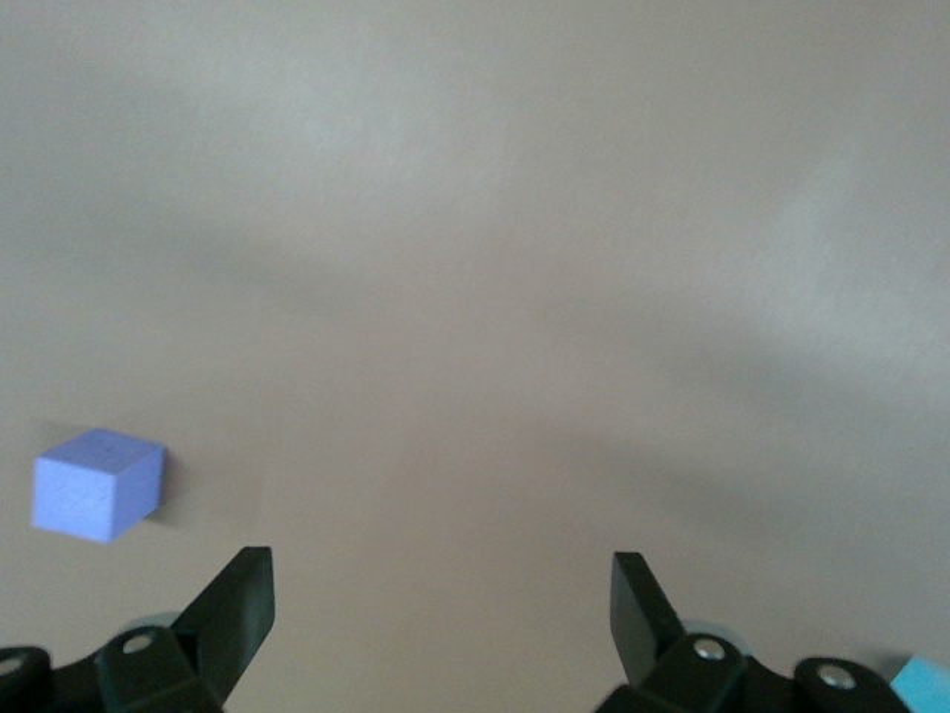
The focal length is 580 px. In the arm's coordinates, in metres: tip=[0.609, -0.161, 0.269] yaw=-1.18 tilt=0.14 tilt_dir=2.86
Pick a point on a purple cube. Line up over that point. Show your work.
Purple cube: pixel (98, 484)
Going straight down, the gripper lands at: (498, 372)
Gap right in the picture ~ -0.294 m
Gap up in the picture ~ -0.076 m
Picture right, in the arm's axes = (cos(yaw), sin(yaw)) = (cos(-1.18), sin(-1.18)) = (0.381, -0.925)
Picture up, in the arm's axes = (-sin(yaw), cos(yaw)) = (0.925, 0.381)
Move = gap right * picture right + gap up * picture up = -0.294 * (0.381, -0.925) + (-0.076) * (0.925, 0.381) = (-0.182, 0.243) m
Target = tip + move = (0.609, -0.161) + (-0.182, 0.243) = (0.427, 0.082) m
Distance to move = sqrt((-0.182)**2 + 0.243**2) = 0.304 m
Lined up already (within 0.02 m)? 0.304 >= 0.02, so no
